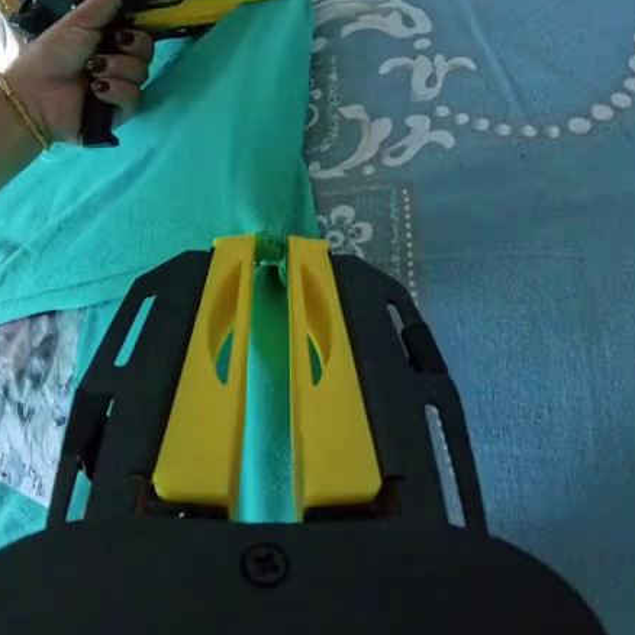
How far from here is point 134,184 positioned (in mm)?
291

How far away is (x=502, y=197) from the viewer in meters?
0.187

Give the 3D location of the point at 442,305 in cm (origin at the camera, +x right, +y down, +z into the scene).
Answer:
(5.9, -0.5, 18.7)

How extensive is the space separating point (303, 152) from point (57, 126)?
0.184 m

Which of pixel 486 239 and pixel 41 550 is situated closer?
pixel 41 550

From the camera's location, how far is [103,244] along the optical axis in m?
0.288

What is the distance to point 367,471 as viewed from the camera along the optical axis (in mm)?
69

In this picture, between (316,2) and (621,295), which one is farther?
(316,2)

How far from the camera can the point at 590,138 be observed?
0.173 metres

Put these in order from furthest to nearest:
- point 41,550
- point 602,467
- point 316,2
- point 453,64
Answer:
1. point 316,2
2. point 453,64
3. point 602,467
4. point 41,550

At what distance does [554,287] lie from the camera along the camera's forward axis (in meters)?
0.167

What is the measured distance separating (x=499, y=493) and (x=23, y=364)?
36.5 cm

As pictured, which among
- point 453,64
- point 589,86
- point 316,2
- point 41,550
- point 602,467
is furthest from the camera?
point 316,2

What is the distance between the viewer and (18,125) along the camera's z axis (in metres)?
0.212

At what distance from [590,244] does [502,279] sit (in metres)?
0.046

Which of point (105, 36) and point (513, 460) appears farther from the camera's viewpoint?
point (105, 36)

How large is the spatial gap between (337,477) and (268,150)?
0.213 meters

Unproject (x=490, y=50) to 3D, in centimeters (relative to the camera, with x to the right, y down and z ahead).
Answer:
(11.6, -16.2, 20.9)

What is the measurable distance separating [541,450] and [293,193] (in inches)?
7.14

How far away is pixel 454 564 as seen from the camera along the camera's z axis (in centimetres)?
5.2

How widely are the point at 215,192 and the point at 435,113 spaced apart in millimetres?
147

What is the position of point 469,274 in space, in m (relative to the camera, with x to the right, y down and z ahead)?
(0.072, -0.019, 0.186)

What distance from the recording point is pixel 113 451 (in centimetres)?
6.4
